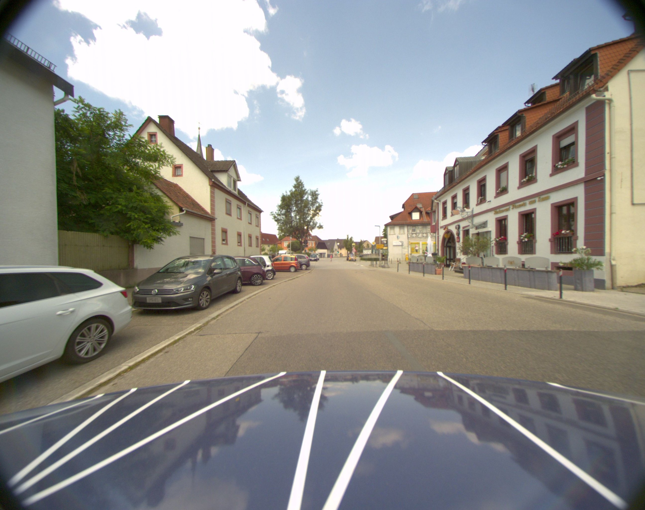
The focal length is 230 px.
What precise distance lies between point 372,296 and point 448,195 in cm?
1985

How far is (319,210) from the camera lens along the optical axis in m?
24.6

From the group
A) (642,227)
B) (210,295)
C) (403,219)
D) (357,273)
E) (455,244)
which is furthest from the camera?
(403,219)

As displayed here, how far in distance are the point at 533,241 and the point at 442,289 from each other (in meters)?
6.99

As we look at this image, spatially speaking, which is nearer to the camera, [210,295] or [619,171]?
[210,295]

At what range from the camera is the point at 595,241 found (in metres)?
9.12

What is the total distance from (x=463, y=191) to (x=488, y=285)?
1207cm

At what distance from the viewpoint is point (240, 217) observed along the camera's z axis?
23.1 metres

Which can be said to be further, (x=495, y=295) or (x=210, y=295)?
(x=495, y=295)

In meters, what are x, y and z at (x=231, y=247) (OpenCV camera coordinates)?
(-8.42, -0.94, 20.64)

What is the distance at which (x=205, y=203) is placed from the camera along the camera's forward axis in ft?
56.3

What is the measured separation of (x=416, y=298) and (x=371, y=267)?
61.1 ft

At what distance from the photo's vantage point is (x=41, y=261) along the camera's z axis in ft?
23.1

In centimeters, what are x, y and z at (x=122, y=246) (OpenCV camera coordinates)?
(-892, -47, 1002)

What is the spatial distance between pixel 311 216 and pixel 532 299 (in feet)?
69.2

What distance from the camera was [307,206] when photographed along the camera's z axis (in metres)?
24.5

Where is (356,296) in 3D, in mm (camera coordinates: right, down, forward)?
(1226, 1453, 8424)

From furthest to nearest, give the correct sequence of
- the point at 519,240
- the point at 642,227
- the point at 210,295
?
1. the point at 519,240
2. the point at 642,227
3. the point at 210,295

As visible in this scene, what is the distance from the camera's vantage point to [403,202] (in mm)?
48830

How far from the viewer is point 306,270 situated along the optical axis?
22.5 m

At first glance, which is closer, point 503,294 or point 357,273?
point 503,294

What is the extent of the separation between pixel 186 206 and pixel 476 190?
21.3m

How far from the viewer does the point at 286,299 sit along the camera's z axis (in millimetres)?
8370
